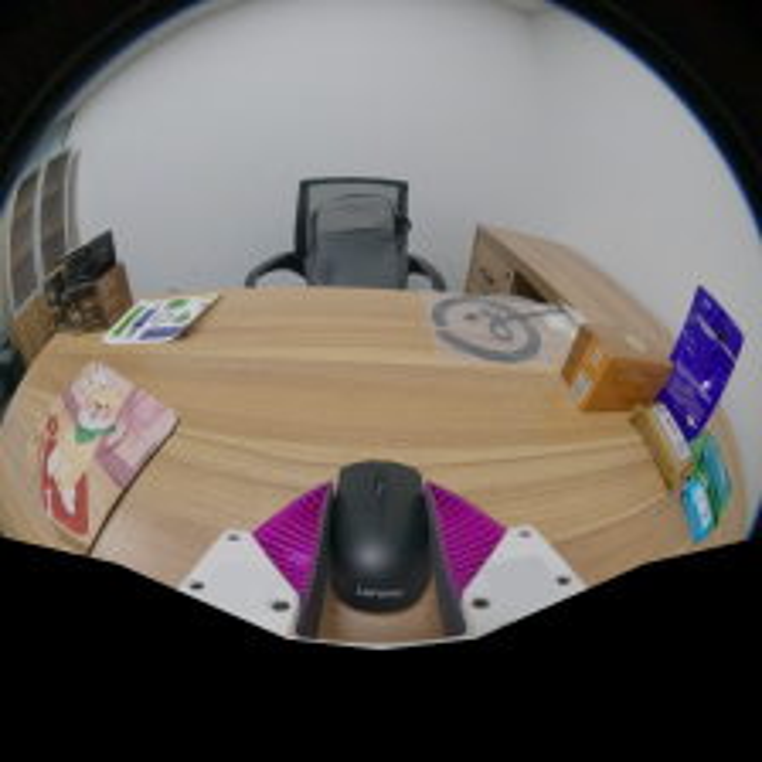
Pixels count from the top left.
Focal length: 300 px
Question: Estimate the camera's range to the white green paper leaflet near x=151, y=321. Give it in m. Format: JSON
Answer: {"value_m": 0.360}

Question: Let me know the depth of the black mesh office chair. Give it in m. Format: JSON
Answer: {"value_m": 0.904}

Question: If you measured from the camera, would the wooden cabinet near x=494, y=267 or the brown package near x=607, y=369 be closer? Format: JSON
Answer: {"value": "brown package"}

